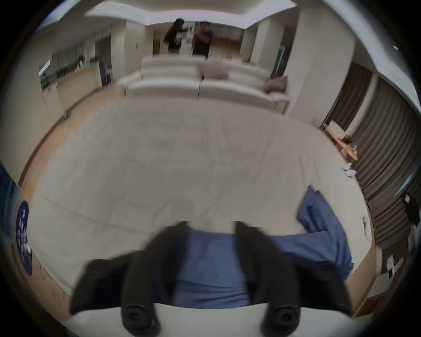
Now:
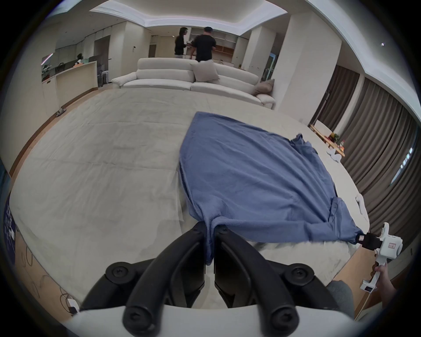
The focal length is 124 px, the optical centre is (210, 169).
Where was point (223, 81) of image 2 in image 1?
[232, 77]
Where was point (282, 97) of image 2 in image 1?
[297, 96]
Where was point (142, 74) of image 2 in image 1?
[147, 73]
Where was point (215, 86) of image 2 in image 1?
[224, 83]
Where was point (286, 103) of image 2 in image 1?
[300, 103]
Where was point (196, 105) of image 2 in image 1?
[209, 127]
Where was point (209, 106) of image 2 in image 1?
[223, 125]
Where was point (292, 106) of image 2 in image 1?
[306, 106]
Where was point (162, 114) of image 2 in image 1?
[171, 148]
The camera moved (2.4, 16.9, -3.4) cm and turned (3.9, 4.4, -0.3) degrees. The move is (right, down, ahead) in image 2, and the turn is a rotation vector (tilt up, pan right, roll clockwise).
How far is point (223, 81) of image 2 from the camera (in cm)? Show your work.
Same point in image 1: (232, 77)
Lens distortion: too large to triangulate
Estimated depth ≈ 187.7 cm
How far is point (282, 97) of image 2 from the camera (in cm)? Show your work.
Same point in image 1: (297, 96)
Lens distortion: too large to triangulate
Estimated depth ≈ 148.0 cm
